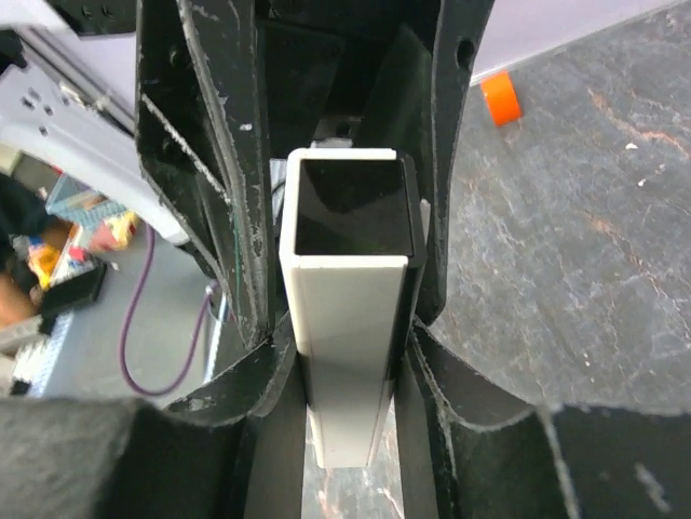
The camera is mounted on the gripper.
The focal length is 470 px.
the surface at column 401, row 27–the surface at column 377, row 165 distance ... 7.5 cm
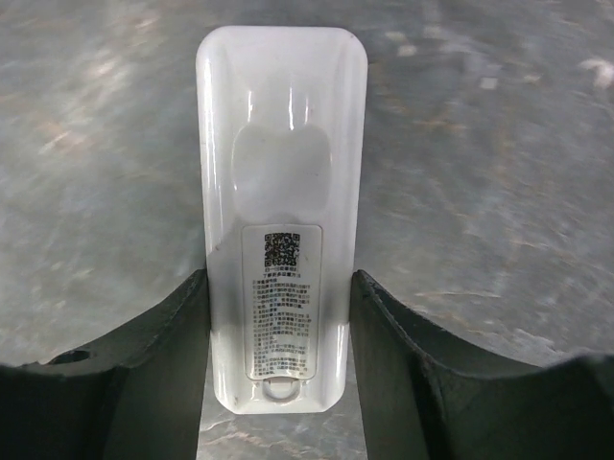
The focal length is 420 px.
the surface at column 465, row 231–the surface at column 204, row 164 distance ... 10.1 cm
